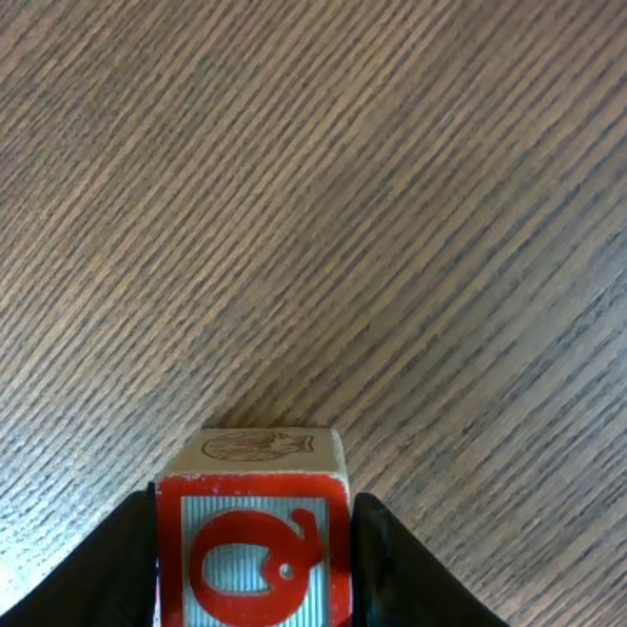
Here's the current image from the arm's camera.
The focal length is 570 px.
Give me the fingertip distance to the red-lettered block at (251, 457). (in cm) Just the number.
1.1
